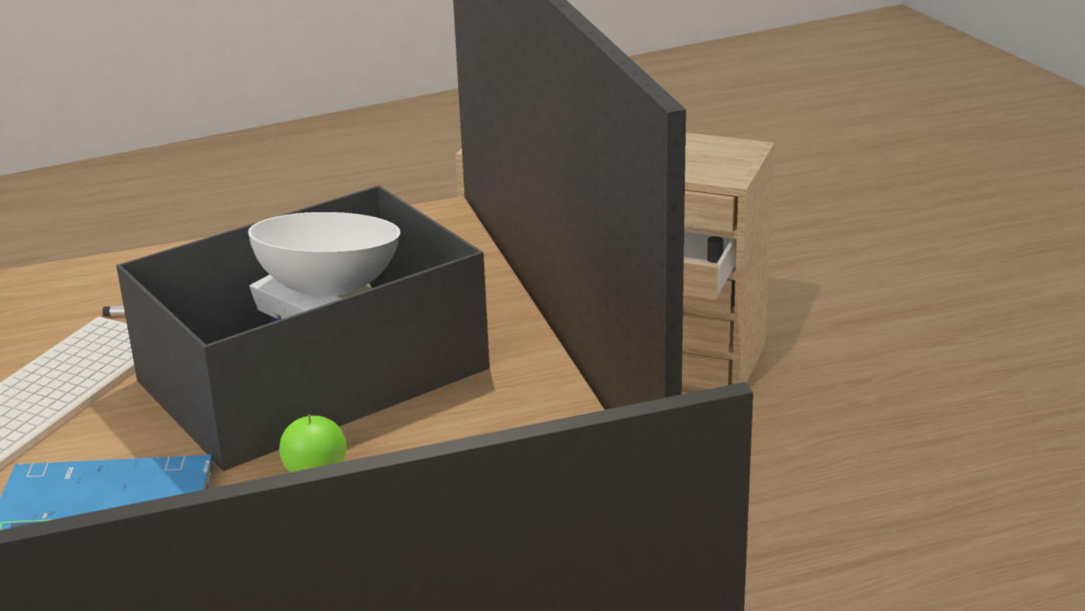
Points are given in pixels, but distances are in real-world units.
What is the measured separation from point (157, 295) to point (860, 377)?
6.619 ft

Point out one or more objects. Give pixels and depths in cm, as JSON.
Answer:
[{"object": "bowl", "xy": [324, 236], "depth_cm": 206.2}]

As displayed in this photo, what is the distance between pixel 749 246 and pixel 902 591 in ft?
2.752

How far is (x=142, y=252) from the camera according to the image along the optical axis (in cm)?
237.9

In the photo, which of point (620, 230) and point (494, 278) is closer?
point (620, 230)

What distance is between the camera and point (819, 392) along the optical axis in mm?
3559

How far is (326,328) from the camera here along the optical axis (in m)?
1.871

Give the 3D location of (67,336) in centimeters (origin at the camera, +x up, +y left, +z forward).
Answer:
(-4.2, 65.3, 215.9)

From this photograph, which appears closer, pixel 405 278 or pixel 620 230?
pixel 620 230

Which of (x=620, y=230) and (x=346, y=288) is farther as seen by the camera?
(x=346, y=288)

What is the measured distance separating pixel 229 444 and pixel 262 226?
0.307m

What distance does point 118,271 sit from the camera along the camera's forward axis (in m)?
1.969

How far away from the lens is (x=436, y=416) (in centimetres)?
195.3

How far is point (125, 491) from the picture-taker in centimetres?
180.3

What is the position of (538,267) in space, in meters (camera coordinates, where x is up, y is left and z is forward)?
(0.053, 0.006, 2.165)

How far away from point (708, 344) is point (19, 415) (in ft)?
6.061

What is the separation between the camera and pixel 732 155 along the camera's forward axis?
345.4 centimetres

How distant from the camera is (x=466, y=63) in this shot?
7.747 feet
